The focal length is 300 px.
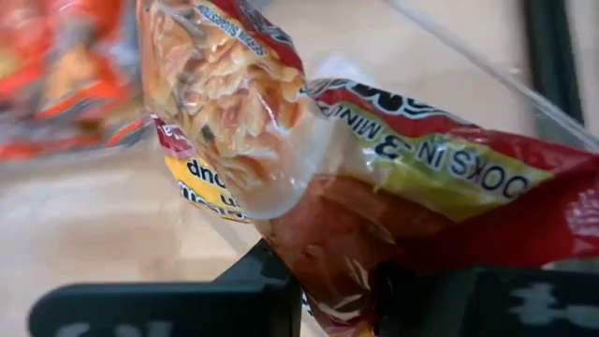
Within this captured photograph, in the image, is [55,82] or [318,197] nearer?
[318,197]

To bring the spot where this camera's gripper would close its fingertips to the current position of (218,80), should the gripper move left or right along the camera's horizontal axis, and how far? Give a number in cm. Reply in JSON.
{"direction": "left", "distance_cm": 3.3}

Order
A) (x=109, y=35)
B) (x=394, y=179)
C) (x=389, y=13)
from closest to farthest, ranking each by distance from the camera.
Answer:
(x=394, y=179), (x=109, y=35), (x=389, y=13)

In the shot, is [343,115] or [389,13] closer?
[343,115]

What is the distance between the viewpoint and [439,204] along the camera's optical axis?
0.227 ft

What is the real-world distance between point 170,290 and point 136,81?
0.196m

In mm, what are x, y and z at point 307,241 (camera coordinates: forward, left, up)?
(71, -2, -17)

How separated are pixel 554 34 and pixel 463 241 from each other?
8.88 inches

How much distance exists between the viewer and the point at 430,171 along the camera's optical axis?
0.224 ft

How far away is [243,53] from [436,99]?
203mm

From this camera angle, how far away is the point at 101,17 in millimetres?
196

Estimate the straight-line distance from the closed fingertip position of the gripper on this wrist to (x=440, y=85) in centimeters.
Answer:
18.7

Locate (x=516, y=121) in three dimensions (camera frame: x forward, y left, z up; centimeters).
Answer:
(22.5, -16.3, 3.6)

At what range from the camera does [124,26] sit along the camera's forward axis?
19.8 centimetres

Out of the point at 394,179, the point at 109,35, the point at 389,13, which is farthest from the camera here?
the point at 389,13

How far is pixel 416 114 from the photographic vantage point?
0.258 ft

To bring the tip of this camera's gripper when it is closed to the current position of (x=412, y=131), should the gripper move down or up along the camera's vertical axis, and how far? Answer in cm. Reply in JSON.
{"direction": "up", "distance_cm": 2.8}

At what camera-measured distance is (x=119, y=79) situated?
0.192 metres

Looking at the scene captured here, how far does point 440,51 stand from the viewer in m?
0.242

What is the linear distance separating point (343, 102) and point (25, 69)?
25.5 centimetres

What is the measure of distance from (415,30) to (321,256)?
0.240 meters

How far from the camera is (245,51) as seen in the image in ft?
0.272

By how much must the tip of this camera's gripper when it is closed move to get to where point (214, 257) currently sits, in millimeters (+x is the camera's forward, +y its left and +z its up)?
(180, 91, -66)

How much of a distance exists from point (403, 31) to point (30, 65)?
0.285 meters

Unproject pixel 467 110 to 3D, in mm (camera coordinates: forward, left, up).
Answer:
(235, -131, 45)

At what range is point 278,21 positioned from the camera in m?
0.280
